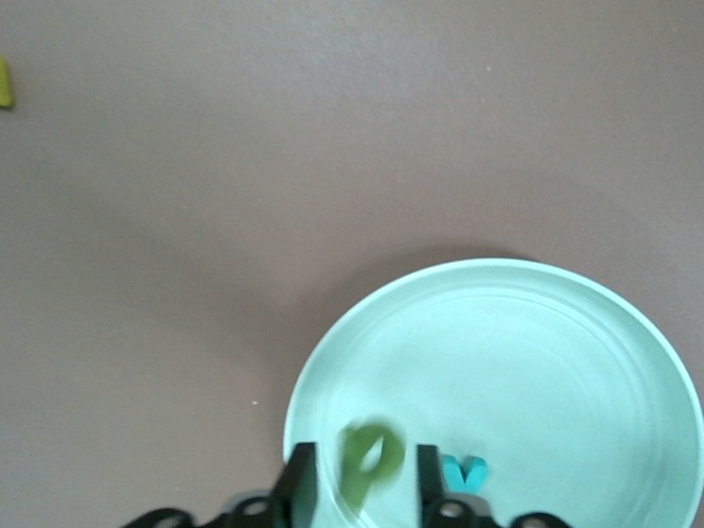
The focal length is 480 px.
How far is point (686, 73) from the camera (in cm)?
21.1
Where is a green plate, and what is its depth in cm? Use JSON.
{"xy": [508, 362], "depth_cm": 23.6}
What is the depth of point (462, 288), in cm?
22.6
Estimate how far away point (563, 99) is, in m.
0.218
